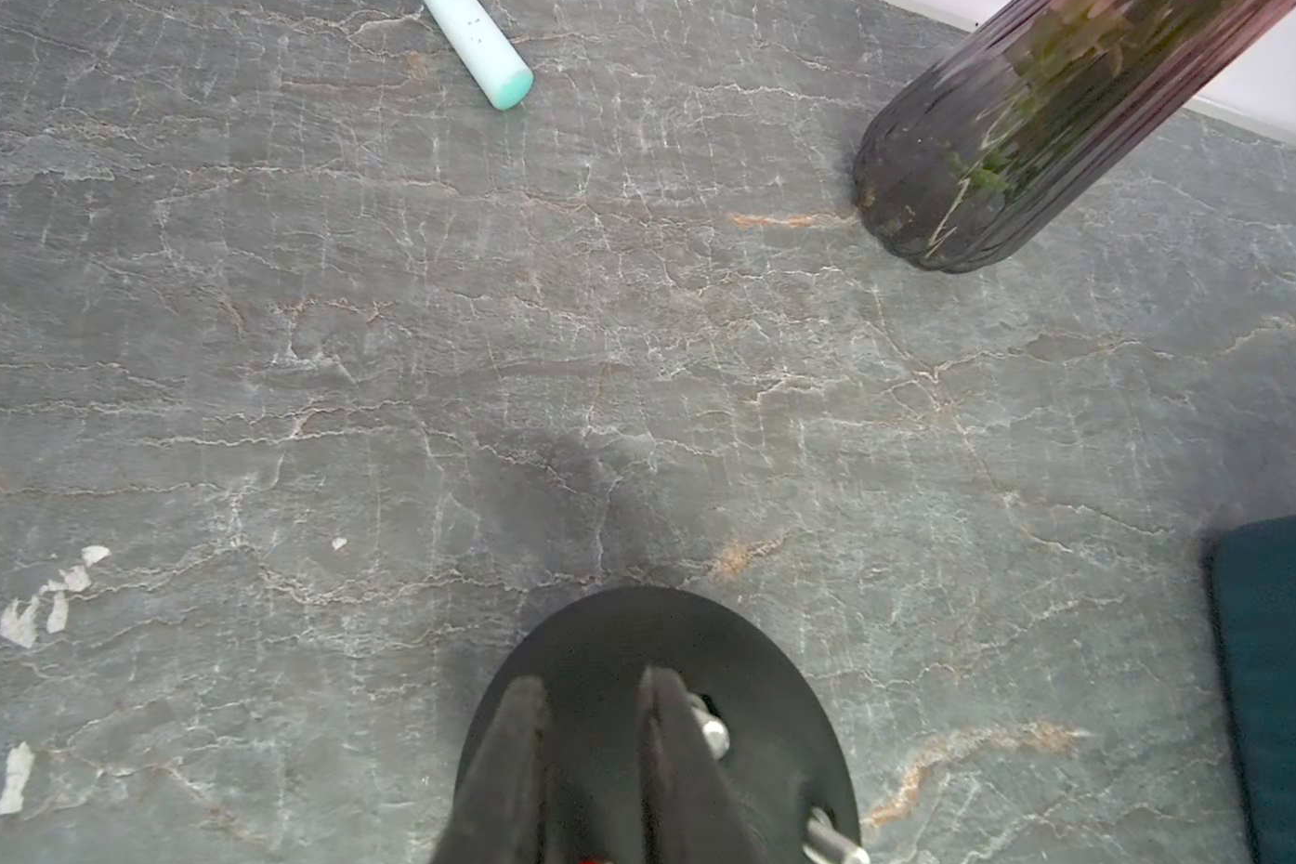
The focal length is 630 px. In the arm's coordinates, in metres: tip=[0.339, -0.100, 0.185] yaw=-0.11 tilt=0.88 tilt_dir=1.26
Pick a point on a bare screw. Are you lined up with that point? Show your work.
Bare screw: at (844, 861)
Spot straight below the gripper: (484, 664)
Offset right in the picture ≈ 0.071 m
Offset up in the picture ≈ -0.033 m
Picture right, in the arm's axes = (cos(yaw), sin(yaw)) = (cos(-0.11), sin(-0.11)) = (0.994, -0.110)
Picture up, in the arm's axes = (-sin(yaw), cos(yaw)) = (0.110, 0.994)
Move = offset right * picture right + offset up * picture up = 0.071 * (0.994, -0.110) + (-0.033) * (0.110, 0.994) = (0.067, -0.041) m
New position = tip + move = (0.339, -0.100) + (0.067, -0.041) = (0.406, -0.141) m
Length of the move = sqrt(0.067^2 + (-0.041)^2) = 0.079 m
Lined up (within 0.02 m)? 0.079 >= 0.02, so no
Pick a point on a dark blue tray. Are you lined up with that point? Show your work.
Dark blue tray: at (1289, 679)
Spot straight below the gripper: (484, 664)
Offset right in the picture ≈ 0.359 m
Offset up in the picture ≈ -0.010 m
Picture right, in the arm's axes = (cos(yaw), sin(yaw)) = (cos(-0.11), sin(-0.11)) = (0.994, -0.110)
Picture up, in the arm's axes = (-sin(yaw), cos(yaw)) = (0.110, 0.994)
Move = offset right * picture right + offset up * picture up = 0.359 * (0.994, -0.110) + (-0.010) * (0.110, 0.994) = (0.356, -0.049) m
New position = tip + move = (0.339, -0.100) + (0.356, -0.049) = (0.695, -0.149) m
Length of the move = sqrt(0.356^2 + (-0.049)^2) = 0.359 m
Lined up (within 0.02 m)? 0.359 >= 0.02, so no
